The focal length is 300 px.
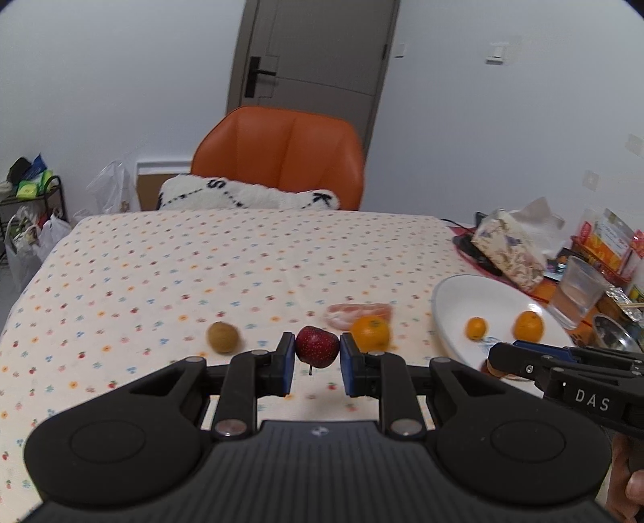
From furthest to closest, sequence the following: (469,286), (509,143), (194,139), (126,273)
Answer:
(194,139)
(509,143)
(469,286)
(126,273)

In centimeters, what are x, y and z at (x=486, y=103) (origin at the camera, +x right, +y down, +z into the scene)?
(66.6, -65.9, 92.7)

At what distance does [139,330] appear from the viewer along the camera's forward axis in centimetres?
23.4

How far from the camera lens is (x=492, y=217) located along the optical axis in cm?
44.7

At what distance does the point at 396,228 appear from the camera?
0.539m

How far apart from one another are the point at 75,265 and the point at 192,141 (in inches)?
55.10

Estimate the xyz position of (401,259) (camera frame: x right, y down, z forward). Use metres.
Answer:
(0.123, -0.014, 0.437)

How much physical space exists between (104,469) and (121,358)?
210 millimetres

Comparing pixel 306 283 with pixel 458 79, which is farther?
pixel 458 79

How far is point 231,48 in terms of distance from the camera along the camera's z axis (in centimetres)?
120.5

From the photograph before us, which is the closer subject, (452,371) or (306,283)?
(452,371)

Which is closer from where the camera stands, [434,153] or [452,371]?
[452,371]

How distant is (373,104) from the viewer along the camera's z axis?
162.9 centimetres

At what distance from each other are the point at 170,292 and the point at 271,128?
0.647m

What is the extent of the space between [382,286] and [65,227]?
143.9cm

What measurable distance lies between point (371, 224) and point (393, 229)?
4.1 cm

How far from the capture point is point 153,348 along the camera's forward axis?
0.223 m

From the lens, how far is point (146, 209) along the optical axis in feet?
4.720

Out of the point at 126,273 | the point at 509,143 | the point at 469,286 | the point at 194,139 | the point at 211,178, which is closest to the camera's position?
the point at 126,273

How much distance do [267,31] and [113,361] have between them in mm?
1670

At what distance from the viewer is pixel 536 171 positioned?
78.0cm

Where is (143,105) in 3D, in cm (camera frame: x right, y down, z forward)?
(-93.3, -86.6, 120.5)

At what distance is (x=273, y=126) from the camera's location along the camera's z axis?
77.6 cm
